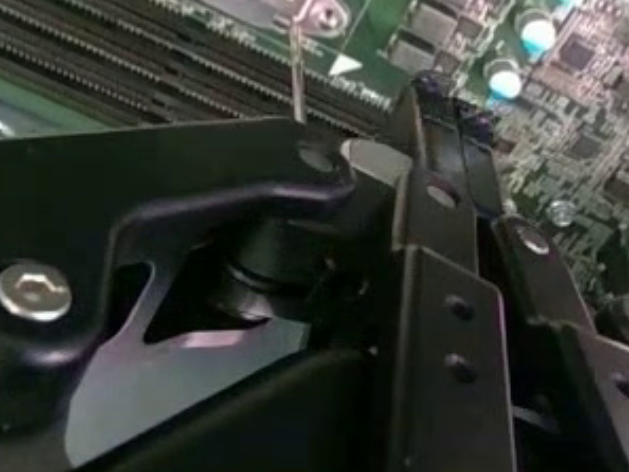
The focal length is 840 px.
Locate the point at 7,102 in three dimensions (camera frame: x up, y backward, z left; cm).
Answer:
(3.6, -22.7, 8.1)

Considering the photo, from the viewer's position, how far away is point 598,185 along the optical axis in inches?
8.82

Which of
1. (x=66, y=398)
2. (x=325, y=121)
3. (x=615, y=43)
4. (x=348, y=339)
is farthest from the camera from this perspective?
(x=325, y=121)

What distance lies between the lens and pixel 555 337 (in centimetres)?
9.8

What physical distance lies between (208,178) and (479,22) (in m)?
0.122

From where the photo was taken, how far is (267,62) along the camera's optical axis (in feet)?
0.694

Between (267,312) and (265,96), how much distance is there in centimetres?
11.6

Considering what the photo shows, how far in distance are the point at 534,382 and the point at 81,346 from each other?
5.3 cm

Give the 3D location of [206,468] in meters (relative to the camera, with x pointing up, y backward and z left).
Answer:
(-0.019, -0.069, 0.009)

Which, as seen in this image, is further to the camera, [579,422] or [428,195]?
[428,195]

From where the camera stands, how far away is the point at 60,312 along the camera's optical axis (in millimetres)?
73

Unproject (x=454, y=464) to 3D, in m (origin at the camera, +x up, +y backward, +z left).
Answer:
(-0.019, -0.070, -0.012)

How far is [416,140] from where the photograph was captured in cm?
13.7

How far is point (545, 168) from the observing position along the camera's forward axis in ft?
0.731

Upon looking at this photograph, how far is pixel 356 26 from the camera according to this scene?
20.3cm

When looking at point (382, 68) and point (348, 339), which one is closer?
point (348, 339)

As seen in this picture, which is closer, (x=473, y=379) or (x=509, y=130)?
(x=473, y=379)

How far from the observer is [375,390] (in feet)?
0.267

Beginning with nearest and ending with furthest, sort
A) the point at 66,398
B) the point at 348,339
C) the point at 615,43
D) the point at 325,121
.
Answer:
the point at 66,398, the point at 348,339, the point at 615,43, the point at 325,121

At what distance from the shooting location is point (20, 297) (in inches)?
2.83

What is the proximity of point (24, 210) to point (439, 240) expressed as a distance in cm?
5.0

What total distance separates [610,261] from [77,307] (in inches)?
7.32
